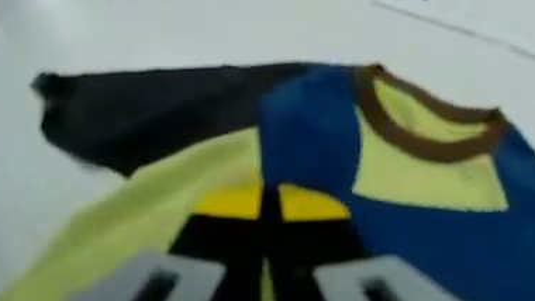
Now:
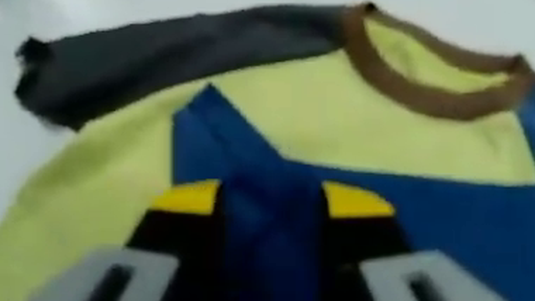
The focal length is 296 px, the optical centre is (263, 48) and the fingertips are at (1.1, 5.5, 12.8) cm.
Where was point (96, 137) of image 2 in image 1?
[144, 183]
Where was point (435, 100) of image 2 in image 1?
[427, 147]
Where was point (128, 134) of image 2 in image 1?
[173, 179]
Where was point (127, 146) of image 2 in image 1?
[173, 190]
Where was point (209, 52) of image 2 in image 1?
[238, 101]
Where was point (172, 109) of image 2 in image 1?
[211, 155]
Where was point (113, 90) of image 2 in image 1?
[150, 136]
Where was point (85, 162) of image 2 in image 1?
[133, 204]
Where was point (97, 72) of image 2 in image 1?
[130, 116]
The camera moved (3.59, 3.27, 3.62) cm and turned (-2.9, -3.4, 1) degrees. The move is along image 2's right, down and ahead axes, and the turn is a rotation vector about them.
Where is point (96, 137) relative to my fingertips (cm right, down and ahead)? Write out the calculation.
Same point in image 1: (144, 183)
Lens distortion: too large to triangulate
Depth by eye ≈ 17.4 cm
Right of the camera ≈ -11.5 cm
Down from the camera ≈ 6.1 cm
From the fingertips = (right, down, depth) − fingertips = (-11.5, 6.1, 17.4) − (1.1, 5.5, 12.8) = (-12.6, 0.6, 4.6) cm
Between the fingers? no
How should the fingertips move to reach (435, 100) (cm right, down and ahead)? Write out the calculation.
Same point in image 1: (427, 147)
Lens distortion: too large to triangulate
Depth by eye ≈ 14.4 cm
Right of the camera ≈ 9.7 cm
Down from the camera ≈ 2.9 cm
From the fingertips = (right, down, depth) − fingertips = (9.7, 2.9, 14.4) − (1.1, 5.5, 12.8) = (8.6, -2.6, 1.6) cm
Between the fingers? no
